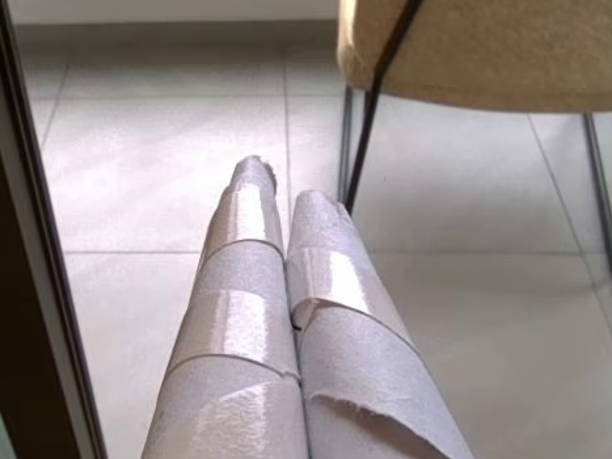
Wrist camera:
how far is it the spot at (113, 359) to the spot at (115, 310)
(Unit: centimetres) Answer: 11.5 cm
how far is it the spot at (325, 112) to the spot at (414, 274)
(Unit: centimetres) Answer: 53.2 cm
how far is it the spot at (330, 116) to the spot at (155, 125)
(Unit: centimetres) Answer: 39.7 cm
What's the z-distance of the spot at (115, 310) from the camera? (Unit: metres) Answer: 1.540 m
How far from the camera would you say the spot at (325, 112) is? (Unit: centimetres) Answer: 197.8 cm
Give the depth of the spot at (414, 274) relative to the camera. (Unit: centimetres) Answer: 160.8 cm
